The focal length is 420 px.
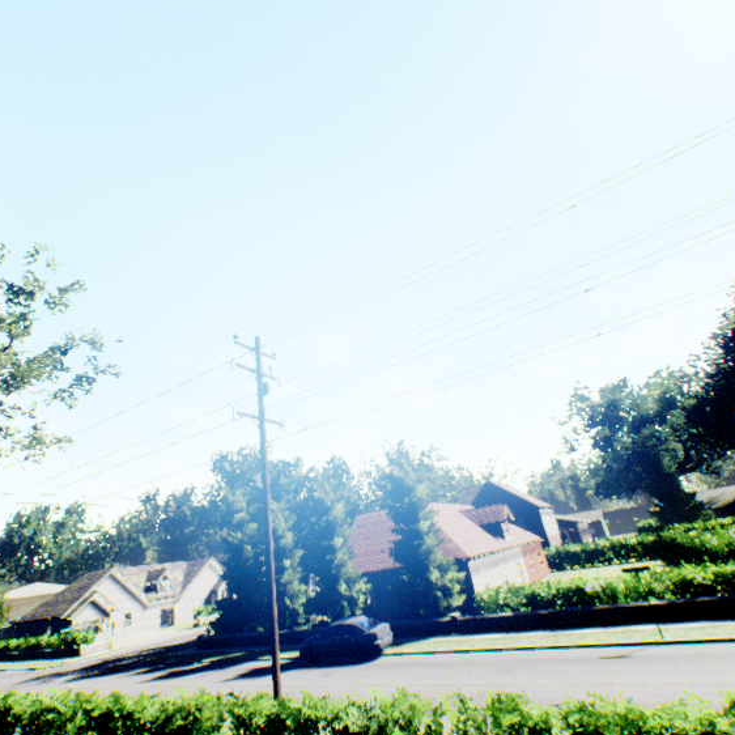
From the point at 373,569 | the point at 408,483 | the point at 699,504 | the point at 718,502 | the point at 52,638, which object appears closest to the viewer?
the point at 408,483

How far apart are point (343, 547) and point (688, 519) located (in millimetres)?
69406

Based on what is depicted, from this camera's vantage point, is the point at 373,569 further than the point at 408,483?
Yes

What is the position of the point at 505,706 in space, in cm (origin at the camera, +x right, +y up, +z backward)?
(226, -564, -721)

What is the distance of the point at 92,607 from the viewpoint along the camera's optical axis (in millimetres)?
46710

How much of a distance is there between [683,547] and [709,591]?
70.9 feet

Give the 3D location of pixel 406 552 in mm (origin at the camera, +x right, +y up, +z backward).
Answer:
(2212, -11123, -25496)

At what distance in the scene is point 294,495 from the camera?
127 ft

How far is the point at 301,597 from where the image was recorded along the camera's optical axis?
1177 inches

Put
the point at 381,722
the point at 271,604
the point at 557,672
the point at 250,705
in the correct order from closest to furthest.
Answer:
the point at 381,722 < the point at 250,705 < the point at 271,604 < the point at 557,672

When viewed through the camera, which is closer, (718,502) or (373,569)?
(373,569)

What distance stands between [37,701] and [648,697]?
18.0 metres

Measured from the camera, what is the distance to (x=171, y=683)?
70.5 feet

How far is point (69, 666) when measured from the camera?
32.6 metres

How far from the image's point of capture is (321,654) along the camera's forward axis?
2131cm

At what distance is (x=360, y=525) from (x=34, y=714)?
982 inches

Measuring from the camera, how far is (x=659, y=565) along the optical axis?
38.5 m

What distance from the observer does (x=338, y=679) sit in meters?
17.6

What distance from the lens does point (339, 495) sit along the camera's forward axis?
30.2 metres

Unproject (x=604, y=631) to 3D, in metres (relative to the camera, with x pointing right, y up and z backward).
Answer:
(10.02, -11.24, -18.61)

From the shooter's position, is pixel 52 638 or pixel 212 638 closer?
pixel 212 638

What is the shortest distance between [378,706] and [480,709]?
6.47 feet

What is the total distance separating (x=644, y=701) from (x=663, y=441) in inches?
3072
